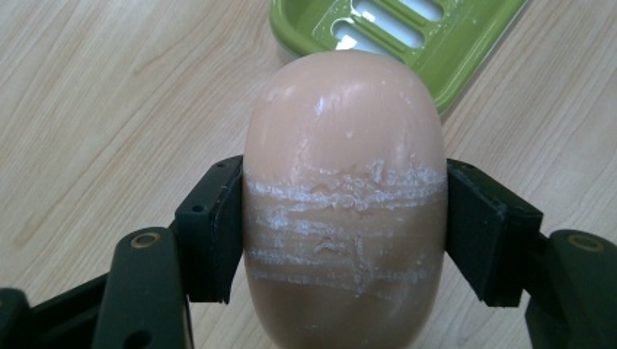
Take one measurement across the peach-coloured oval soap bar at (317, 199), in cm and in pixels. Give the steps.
Physical size ≈ 5.0 cm
Edge pixels: (243, 199), (446, 199)
Size in pixels = 446 − 243 = 203 px
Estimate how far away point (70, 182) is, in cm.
17.9
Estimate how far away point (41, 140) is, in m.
0.182
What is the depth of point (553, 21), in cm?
16.6
